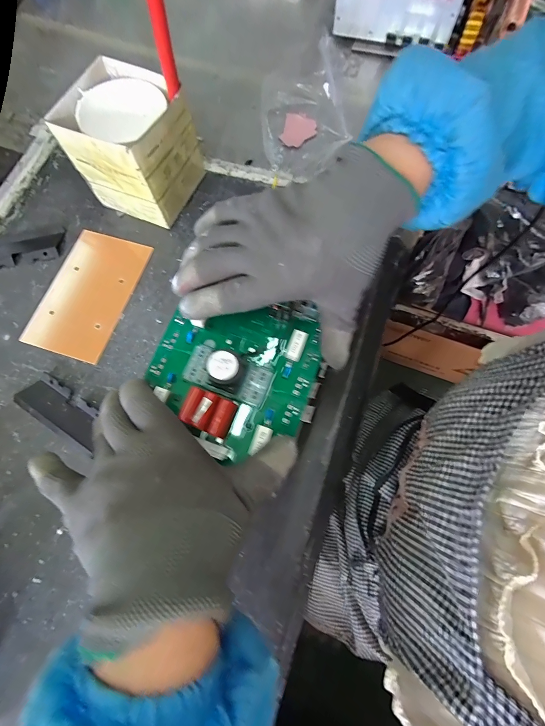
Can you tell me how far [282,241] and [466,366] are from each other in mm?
986

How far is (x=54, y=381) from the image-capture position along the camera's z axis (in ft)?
1.147

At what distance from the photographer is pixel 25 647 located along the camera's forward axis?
0.279m

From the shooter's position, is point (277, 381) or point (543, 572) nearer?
point (543, 572)

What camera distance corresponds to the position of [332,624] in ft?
1.371

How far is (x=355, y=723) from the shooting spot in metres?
0.708

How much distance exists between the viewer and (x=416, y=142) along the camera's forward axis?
0.197 m

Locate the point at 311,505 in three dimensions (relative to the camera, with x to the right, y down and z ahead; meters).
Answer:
(0.037, 0.136, 0.304)

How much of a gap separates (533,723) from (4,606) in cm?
38.9

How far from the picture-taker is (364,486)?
1.275 feet

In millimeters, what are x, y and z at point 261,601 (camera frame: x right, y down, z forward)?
(-9, 212, 282)

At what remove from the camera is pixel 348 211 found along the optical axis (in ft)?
0.666

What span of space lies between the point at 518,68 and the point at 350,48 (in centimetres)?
46.3

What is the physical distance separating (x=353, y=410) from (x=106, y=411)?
9.10 inches

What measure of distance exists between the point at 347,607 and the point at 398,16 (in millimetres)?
835

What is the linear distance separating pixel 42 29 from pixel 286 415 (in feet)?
2.747

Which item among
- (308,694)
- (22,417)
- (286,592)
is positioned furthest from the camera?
(308,694)

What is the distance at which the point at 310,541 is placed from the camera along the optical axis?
0.304m

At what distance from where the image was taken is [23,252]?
406 millimetres

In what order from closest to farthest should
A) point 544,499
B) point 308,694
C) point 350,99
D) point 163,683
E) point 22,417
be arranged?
point 163,683 < point 544,499 < point 22,417 < point 350,99 < point 308,694

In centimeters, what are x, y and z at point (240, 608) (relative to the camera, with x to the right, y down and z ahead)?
(-2.8, 21.6, 27.9)

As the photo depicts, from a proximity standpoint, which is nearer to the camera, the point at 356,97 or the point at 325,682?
the point at 356,97

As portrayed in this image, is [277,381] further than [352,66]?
No
